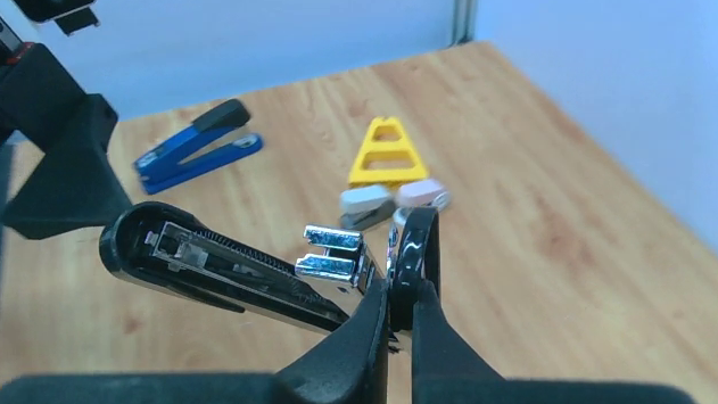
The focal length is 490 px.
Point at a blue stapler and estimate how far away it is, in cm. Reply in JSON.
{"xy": [166, 167], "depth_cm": 57.4}
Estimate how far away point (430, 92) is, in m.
0.733
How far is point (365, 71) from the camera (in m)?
0.767
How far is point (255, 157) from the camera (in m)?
0.626
